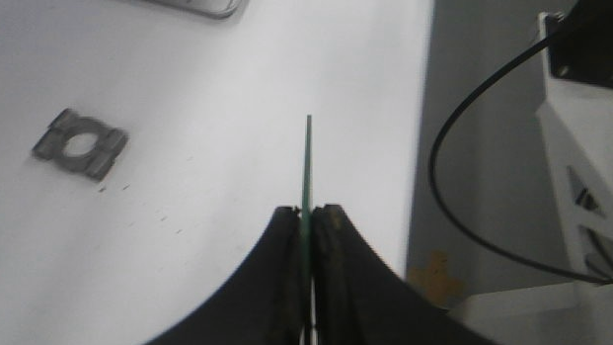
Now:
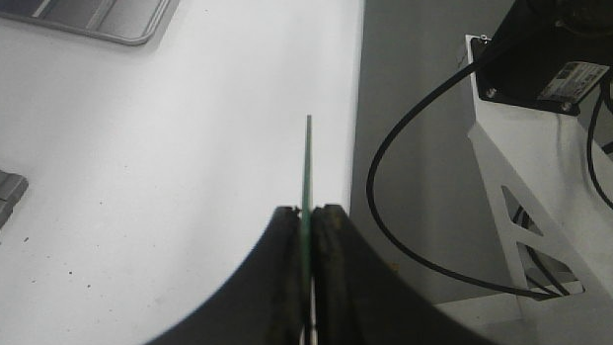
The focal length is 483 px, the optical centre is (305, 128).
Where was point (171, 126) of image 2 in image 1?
[251, 94]
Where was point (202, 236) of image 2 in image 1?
[278, 194]
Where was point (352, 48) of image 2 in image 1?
[424, 27]
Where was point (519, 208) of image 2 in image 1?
[583, 190]
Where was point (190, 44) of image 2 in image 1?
[269, 19]
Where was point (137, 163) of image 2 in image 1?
[221, 126]
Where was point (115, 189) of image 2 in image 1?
[202, 147]
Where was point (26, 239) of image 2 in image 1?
[126, 187]
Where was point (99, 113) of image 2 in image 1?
[188, 79]
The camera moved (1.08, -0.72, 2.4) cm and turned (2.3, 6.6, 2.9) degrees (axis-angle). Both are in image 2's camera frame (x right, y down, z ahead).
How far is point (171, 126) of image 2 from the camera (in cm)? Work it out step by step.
Same point in image 1: (251, 94)
Lens distortion: small
With the camera's turn undone = (251, 94) rotated by (-2.3, -6.6, -2.9) degrees = (193, 117)
Disparity in x = 193 - 171 = 22 px
Pixels from centre = 193 - 305 = -112 px
Depth = (focal length * move right - pixels from centre * move ahead) / disparity = (483 * 1.08 - (-112) * 2.4) / 22 = (521.64 - (-268.8)) / 22 = 790.44 / 22 = 35.9 cm
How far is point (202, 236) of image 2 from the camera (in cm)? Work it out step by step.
Same point in image 1: (278, 194)
Lens distortion: small
With the camera's turn undone = (278, 194) rotated by (-2.3, -6.6, -2.9) degrees = (225, 218)
Disparity in x = 225 - 202 = 23 px
Pixels from centre = 225 - 305 = -80 px
Depth = (focal length * move right - pixels from centre * move ahead) / disparity = (483 * 1.08 - (-80) * 2.4) / 23 = (521.64 - (-192)) / 23 = 713.64 / 23 = 31.0 cm
